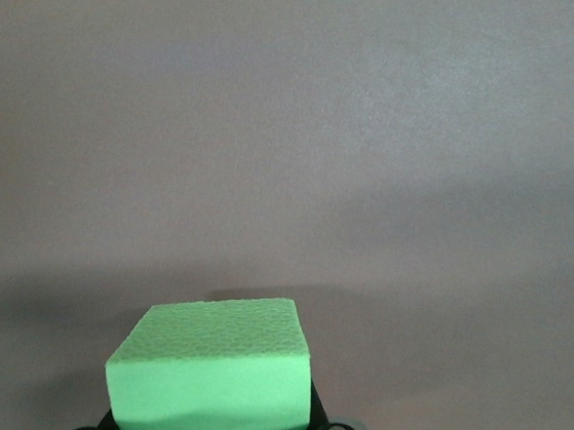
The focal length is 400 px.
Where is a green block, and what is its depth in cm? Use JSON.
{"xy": [209, 379], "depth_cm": 11.1}
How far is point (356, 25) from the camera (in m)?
0.19
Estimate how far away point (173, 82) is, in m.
0.20
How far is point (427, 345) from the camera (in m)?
0.21
